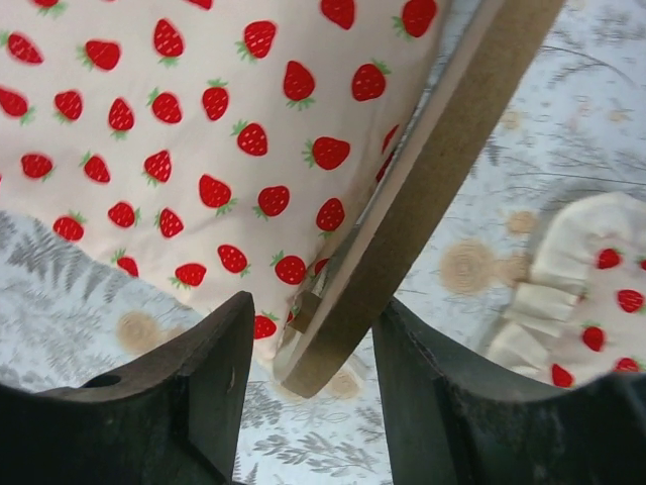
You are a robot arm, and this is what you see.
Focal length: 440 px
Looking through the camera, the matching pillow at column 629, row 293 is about 30 cm away.
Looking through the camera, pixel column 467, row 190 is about 35 cm away.
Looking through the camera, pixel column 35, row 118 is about 23 cm away.
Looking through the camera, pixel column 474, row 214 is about 35 cm away.
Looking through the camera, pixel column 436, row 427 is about 7 cm away.
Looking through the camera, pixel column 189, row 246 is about 23 cm away.
